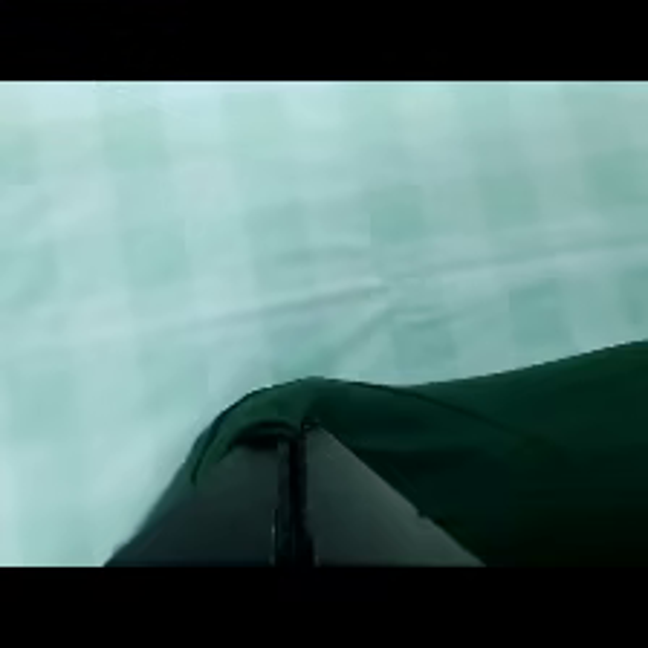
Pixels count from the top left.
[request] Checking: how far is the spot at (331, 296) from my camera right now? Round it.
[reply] Roughly 0.43 m.
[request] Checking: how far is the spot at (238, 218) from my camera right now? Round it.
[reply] Roughly 0.43 m.
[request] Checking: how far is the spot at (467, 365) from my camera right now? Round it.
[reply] Roughly 0.43 m.
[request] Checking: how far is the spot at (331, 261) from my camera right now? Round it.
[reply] Roughly 0.43 m.
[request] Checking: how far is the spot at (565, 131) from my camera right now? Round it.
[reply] Roughly 0.47 m.
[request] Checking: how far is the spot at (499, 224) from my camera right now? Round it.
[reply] Roughly 0.45 m.
